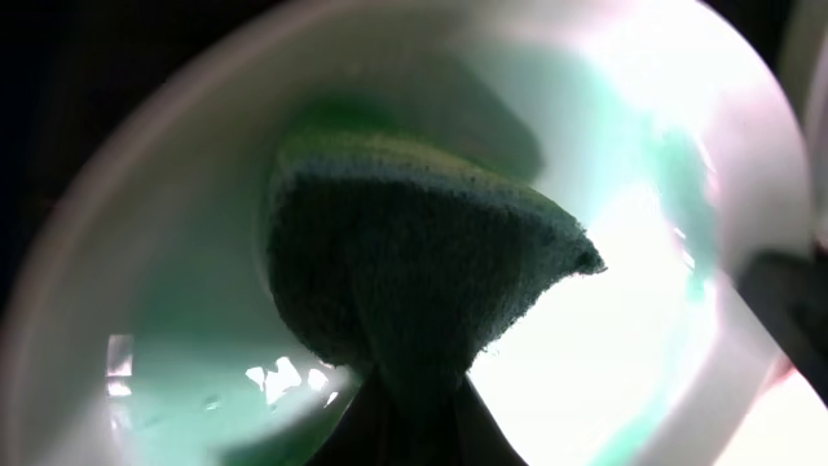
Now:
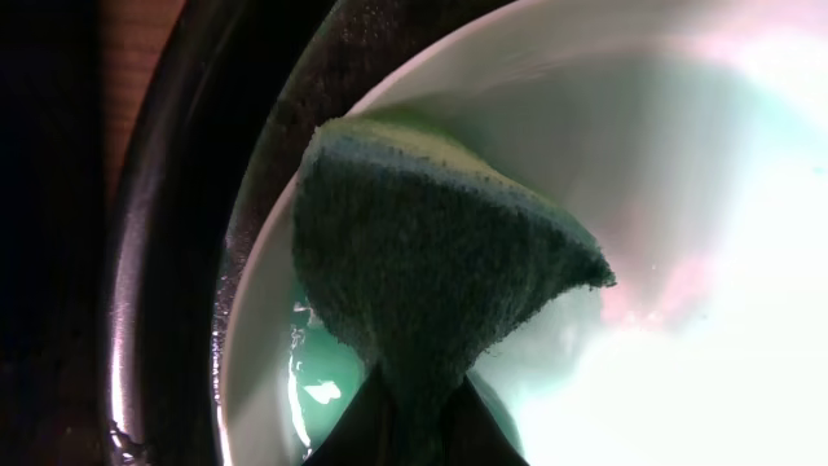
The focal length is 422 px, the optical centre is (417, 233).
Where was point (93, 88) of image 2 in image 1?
out of view
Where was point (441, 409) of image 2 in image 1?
on the gripper
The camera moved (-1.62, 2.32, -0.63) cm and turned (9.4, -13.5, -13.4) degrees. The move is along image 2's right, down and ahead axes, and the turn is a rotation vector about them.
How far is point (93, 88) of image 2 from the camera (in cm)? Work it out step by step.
In image 1: out of view, so can't triangulate
Estimated depth ≈ 9.2 cm
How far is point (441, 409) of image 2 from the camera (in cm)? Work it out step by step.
In image 1: it moves with the camera, so can't triangulate
Estimated depth ≈ 7.6 cm
